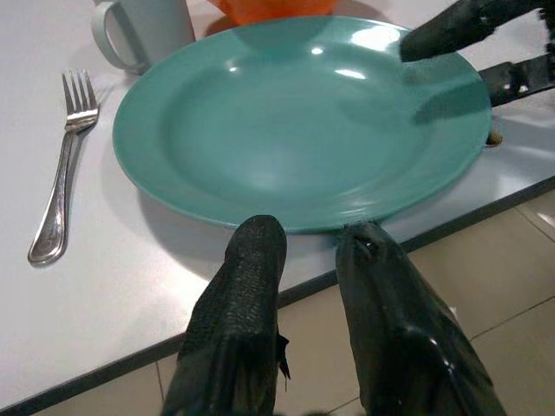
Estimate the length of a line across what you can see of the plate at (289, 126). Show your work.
True size ≈ 19.9 cm
Edges: (114, 150), (488, 100)
Apparent size = √((488 - 114)² + (150 - 100)²) = 377 px
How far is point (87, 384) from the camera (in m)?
0.149
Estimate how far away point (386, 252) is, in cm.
7.5
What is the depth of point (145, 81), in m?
0.233
